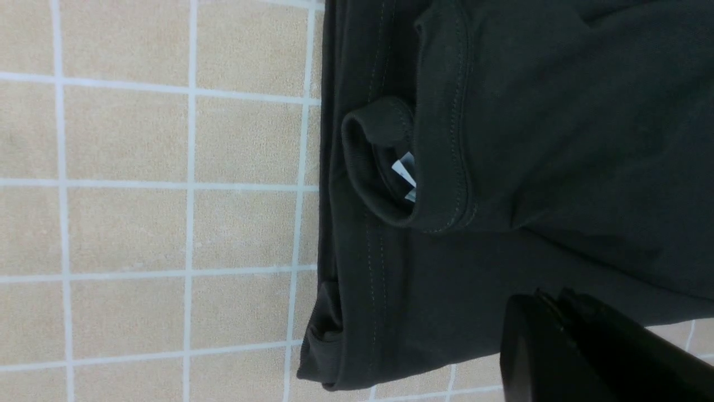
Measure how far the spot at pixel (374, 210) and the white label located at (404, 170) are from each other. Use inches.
0.9 in

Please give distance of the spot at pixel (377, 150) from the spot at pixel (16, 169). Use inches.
5.6 in

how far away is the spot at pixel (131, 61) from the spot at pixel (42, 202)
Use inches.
2.6 in

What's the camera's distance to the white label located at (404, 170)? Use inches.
8.7 in

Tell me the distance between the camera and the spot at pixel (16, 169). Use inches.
7.6 in

